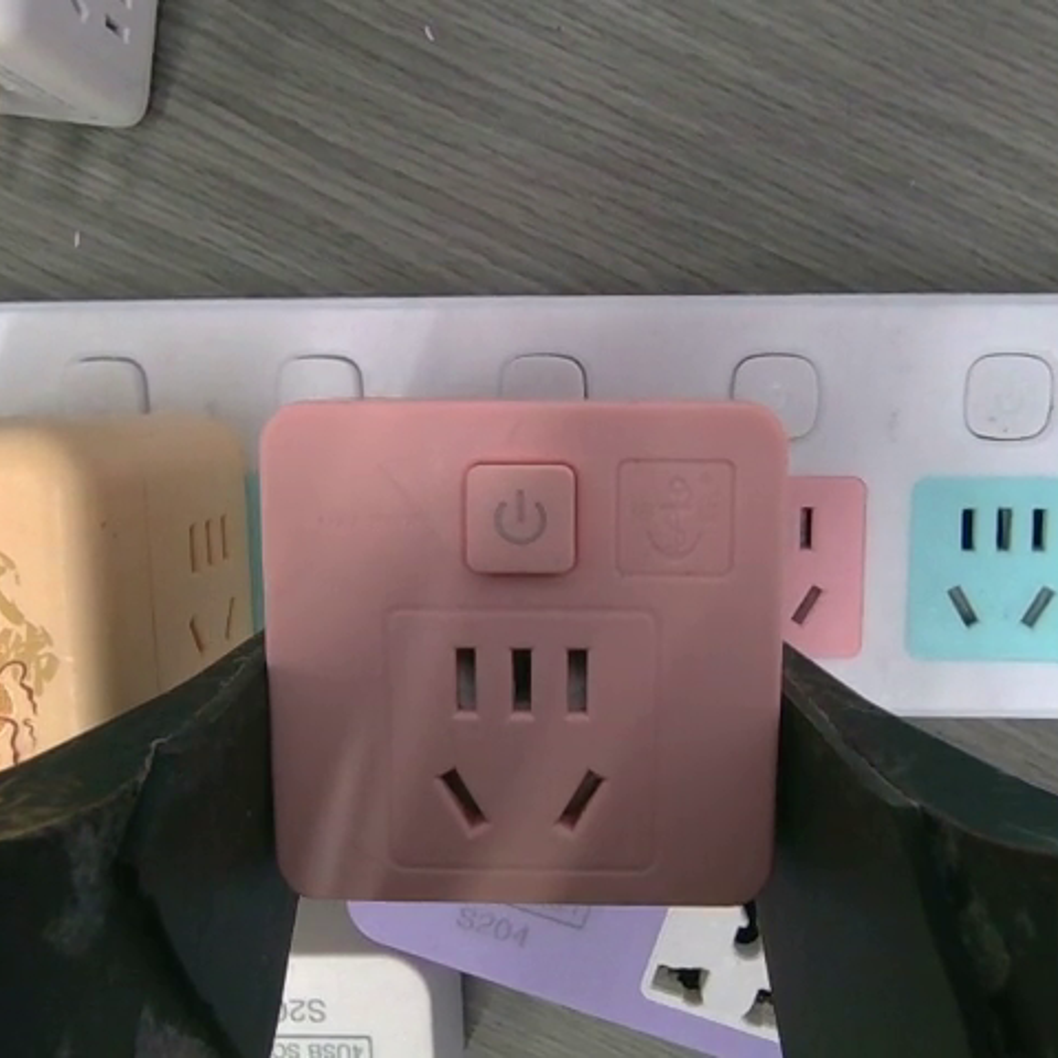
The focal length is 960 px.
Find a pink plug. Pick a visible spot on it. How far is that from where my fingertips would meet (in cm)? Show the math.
Where the fingertips would meet: at (529, 640), depth ≈ 14.9 cm
Pink plug: at (527, 549), depth ≈ 10.5 cm
Ahead = object depth - fingertip depth = 10.5 - 14.9 = -4.4 cm
Right of the fingertips ≈ 0.1 cm
Down from the fingertips ≈ -1.5 cm
Distance = √(ahead² + right² + down²) = √((-4.4)² + 0.1² + (-1.5)²) = 4.6 cm
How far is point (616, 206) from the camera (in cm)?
19.9
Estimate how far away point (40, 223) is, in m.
0.21
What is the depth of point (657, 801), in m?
0.11
